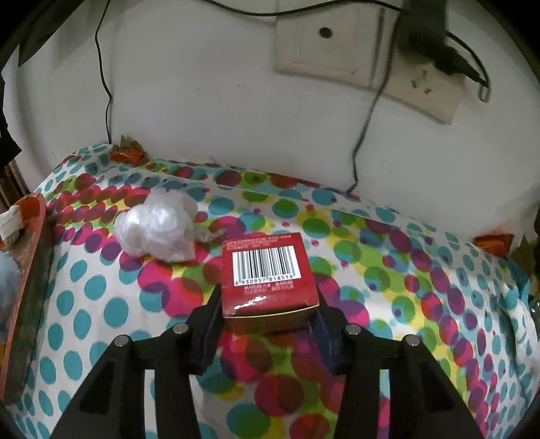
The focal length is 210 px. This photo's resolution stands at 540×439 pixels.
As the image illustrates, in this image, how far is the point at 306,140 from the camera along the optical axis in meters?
0.188

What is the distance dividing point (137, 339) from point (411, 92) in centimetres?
28.0

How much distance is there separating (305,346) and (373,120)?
0.621 ft

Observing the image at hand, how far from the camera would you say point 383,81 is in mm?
115

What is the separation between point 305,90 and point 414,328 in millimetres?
218

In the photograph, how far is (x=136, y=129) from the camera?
0.769ft

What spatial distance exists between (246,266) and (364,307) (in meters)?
0.095

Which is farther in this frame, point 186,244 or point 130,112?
point 130,112

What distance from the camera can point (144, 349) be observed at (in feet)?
0.203

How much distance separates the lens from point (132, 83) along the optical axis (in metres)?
0.177

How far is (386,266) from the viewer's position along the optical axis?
154 mm

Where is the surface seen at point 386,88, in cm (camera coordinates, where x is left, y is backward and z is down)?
(-10.0, -11.9, -12.0)

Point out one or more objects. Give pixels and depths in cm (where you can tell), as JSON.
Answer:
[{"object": "red tray", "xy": [29, 270]}, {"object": "wall socket", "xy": [338, 50]}, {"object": "crumpled orange wrapper", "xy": [128, 153], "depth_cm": 24.2}]

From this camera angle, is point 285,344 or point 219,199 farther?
point 219,199

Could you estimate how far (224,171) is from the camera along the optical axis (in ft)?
0.740

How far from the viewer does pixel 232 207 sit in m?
0.191

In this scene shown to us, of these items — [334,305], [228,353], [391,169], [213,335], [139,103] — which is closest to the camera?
[213,335]

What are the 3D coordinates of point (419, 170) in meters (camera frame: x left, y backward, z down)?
(-0.156, -0.161, -0.064)
